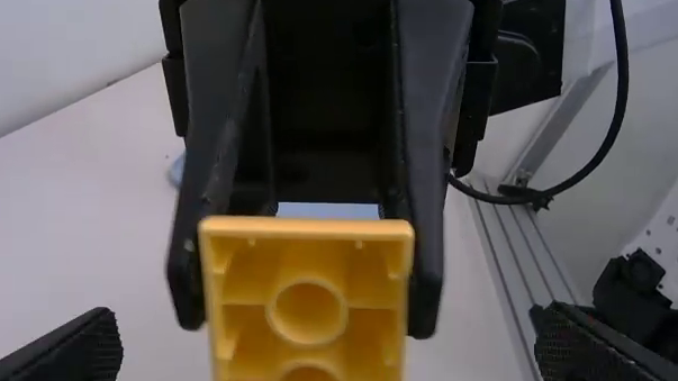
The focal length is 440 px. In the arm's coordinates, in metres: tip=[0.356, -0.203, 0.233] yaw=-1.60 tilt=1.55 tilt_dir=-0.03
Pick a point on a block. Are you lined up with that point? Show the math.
Block: pixel (308, 328)
Going straight down, the gripper lands at: (330, 329)
Error right in the image ≈ -0.011 m
Error up in the image ≈ -0.022 m
Image right, in the arm's axes = (cos(yaw), sin(yaw)) = (cos(-1.60), sin(-1.60)) = (-0.029, -1.000)
Image up, in the arm's axes = (-sin(yaw), cos(yaw)) = (1.000, -0.029)
Move = error right × image right + error up × image up = -0.011 × (-0.029, -1.000) + (-0.022) × (1.000, -0.029) = (-0.022, 0.012) m
New position = tip + move = (0.356, -0.203) + (-0.022, 0.012) = (0.334, -0.191) m
Length of the move = √((-0.022)² + 0.012²) = 0.025 m
Lined up (within 0.02 m)? 0.025 ≥ 0.02, so no
